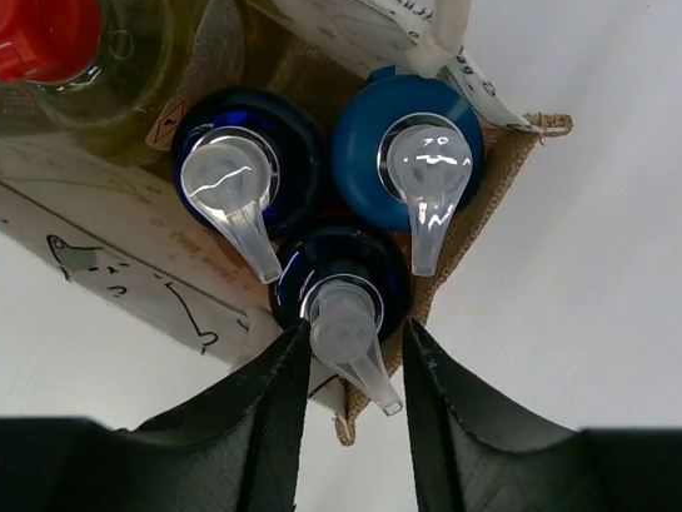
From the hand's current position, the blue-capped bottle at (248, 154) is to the left.
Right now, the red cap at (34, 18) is eleven centimetres from the gripper tips.
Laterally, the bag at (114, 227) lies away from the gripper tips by nine centimetres left.
